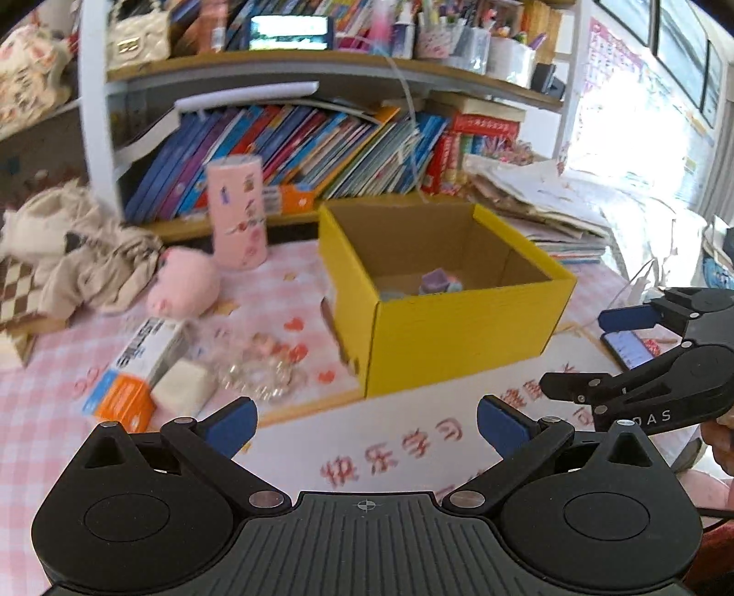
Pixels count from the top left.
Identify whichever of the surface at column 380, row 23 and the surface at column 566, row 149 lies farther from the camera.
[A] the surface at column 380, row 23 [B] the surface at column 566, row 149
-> B
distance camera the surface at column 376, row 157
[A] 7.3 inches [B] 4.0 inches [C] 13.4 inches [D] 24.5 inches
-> D
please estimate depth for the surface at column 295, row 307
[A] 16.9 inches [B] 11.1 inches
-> A
